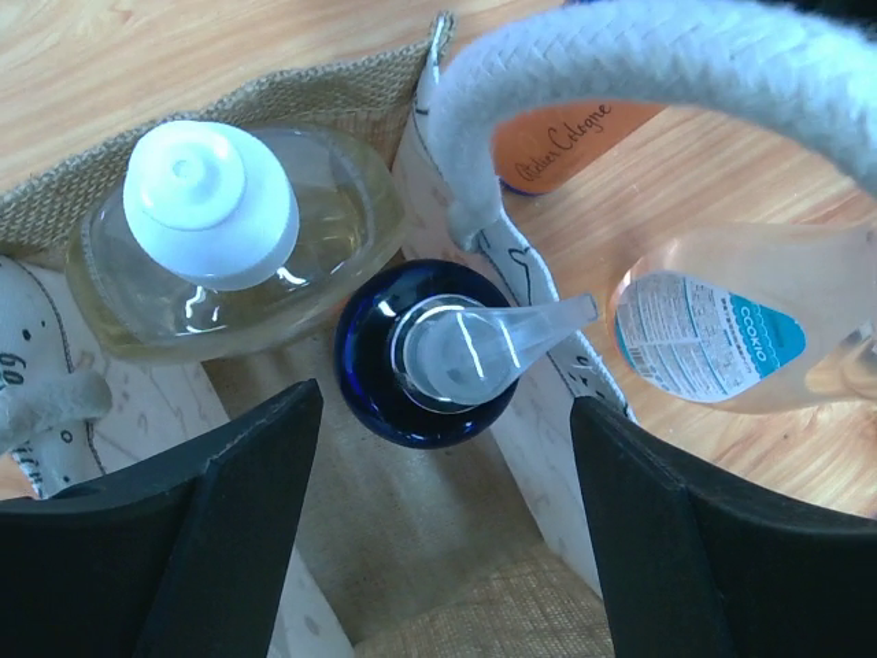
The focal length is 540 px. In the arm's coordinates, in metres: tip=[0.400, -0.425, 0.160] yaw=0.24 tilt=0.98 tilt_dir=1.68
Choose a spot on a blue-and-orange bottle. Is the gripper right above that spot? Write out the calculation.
Blue-and-orange bottle: at (432, 359)
Spot straight below the gripper: (444, 400)
Error right in the picture: about -0.009 m
Error up in the picture: about 0.009 m
Picture right, in the arm's axes = (cos(yaw), sin(yaw)) = (cos(0.24), sin(0.24)) = (0.971, 0.238)
Picture up, in the arm's axes = (-sin(yaw), cos(yaw)) = (-0.238, 0.971)
Move = error right * picture right + error up * picture up = -0.009 * (0.971, 0.238) + 0.009 * (-0.238, 0.971) = (-0.011, 0.007) m
Target = tip + move = (0.400, -0.425) + (-0.011, 0.007) = (0.389, -0.418) m
Distance to move = sqrt((-0.011)^2 + 0.007^2) = 0.013 m
Lined up (within 0.02 m)? 0.013 < 0.02, so yes
